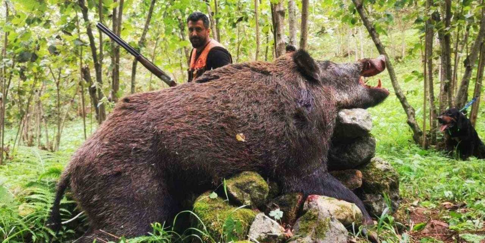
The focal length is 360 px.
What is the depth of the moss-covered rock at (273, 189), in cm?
337.5
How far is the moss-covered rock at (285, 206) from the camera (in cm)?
321.3
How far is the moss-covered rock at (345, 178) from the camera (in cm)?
371.1
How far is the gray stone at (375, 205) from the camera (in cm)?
365.8
